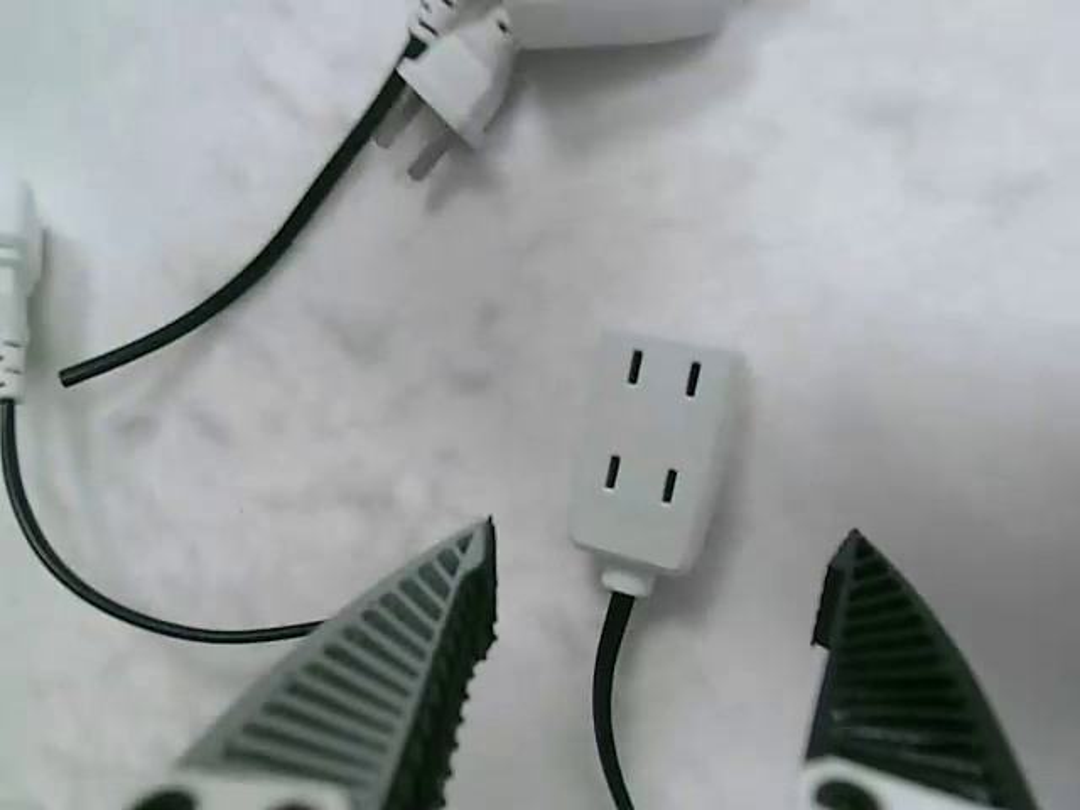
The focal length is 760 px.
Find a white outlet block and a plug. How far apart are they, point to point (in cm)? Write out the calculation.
White outlet block: pixel (655, 449), depth ≈ 16.0 cm
Plug: pixel (456, 83), depth ≈ 17.7 cm
Difference in the image plane ≈ 9.5 cm
Depth difference = 17.7 - 16.0 = 1.7 cm
Total distance = sqrt(difference in the image plane^2 + depth difference^2) = sqrt(9.5^2 + 1.7^2) = 9.7 cm
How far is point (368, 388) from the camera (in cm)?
19.5
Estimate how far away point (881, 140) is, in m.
0.163
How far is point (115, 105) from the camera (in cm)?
21.9
